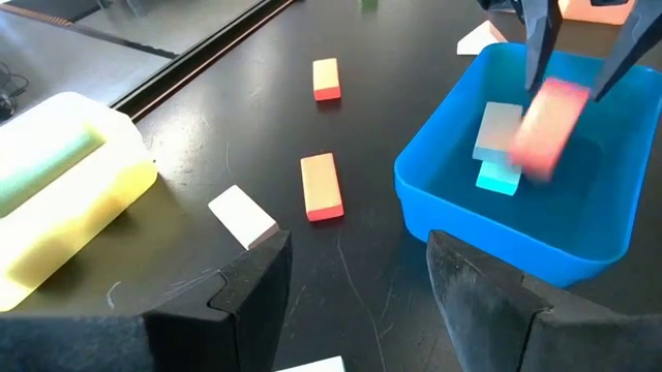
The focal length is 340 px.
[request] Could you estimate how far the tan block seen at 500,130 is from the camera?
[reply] About 263 mm.
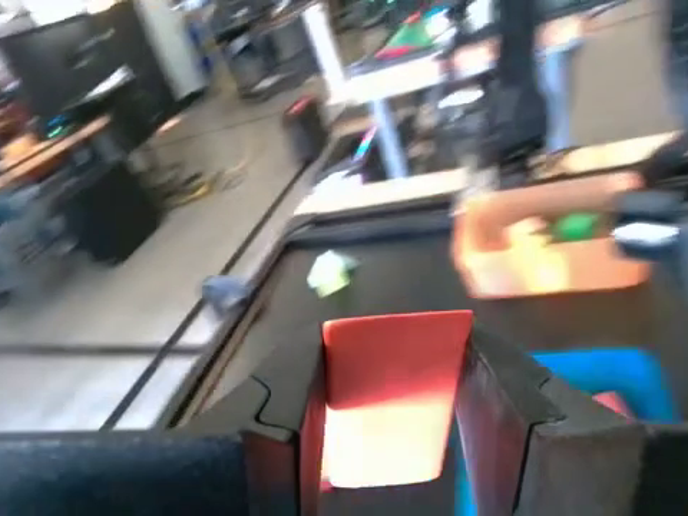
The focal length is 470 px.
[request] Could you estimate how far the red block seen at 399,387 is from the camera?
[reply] About 97 mm.
